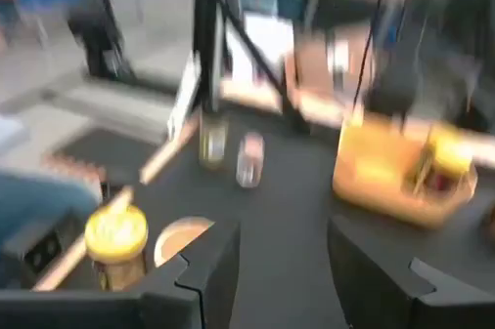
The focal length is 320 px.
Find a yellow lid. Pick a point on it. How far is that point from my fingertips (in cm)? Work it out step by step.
Where the fingertips would meet: pixel (287, 226), depth: about 10.9 cm
Yellow lid: pixel (116, 233), depth: about 26.4 cm
Ahead = object depth - fingertip depth = 26.4 - 10.9 = 15.5 cm
Right of the fingertips: about -12.7 cm
Down from the fingertips: about 3.3 cm
Distance = sqrt(ahead^2 + right^2 + down^2) = sqrt(15.5^2 + (-12.7)^2 + 3.3^2) = 20.3 cm
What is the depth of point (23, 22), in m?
2.881
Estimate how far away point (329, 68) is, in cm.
216.7
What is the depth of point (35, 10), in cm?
285.4
